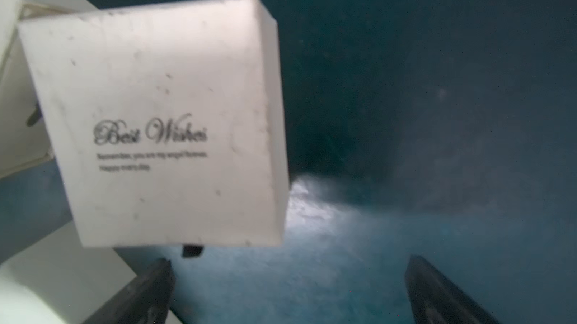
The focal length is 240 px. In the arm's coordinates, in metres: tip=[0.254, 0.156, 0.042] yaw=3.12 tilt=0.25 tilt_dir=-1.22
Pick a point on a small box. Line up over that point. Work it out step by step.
Small box: pixel (158, 81)
Going straight down, the gripper lands at: (287, 224)
Offset right in the image ≈ -0.037 m
Offset up in the image ≈ 0.069 m
Image right, in the arm's axes = (cos(yaw), sin(yaw)) = (cos(3.12), sin(3.12)) = (-1.000, 0.022)
Image up, in the arm's axes = (-sin(yaw), cos(yaw)) = (-0.022, -1.000)
Move = offset right * image right + offset up * image up = -0.037 * (-1.000, 0.022) + 0.069 * (-0.022, -1.000) = (0.035, -0.070) m
Goal = tip + move = (0.254, 0.156) + (0.035, -0.070) = (0.289, 0.086) m
Distance to move = sqrt(0.035^2 + (-0.070)^2) = 0.078 m
Lined up before moving (within 0.02 m)? 0.078 >= 0.02, so no
